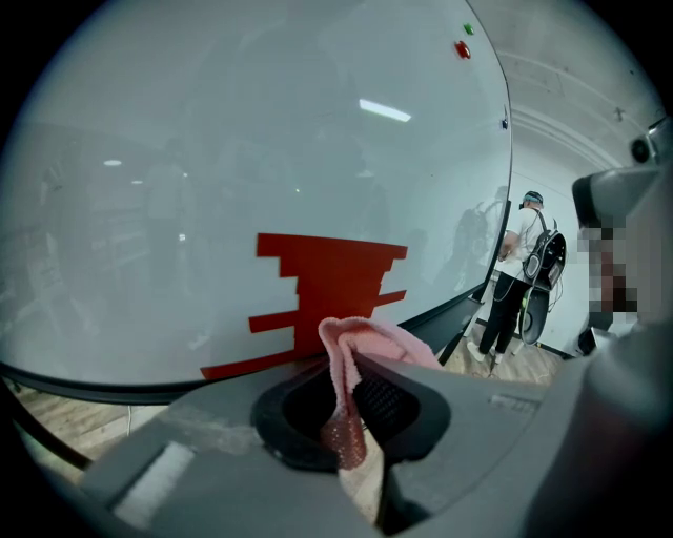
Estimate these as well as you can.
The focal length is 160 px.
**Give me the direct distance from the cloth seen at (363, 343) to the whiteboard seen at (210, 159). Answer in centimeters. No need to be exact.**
13 cm

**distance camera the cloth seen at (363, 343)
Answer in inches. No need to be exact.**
4 in

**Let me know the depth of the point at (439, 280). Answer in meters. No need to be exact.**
0.18 m

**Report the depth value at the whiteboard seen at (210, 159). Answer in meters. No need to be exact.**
0.04 m

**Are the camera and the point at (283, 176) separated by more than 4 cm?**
Yes

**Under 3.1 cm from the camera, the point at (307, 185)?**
No

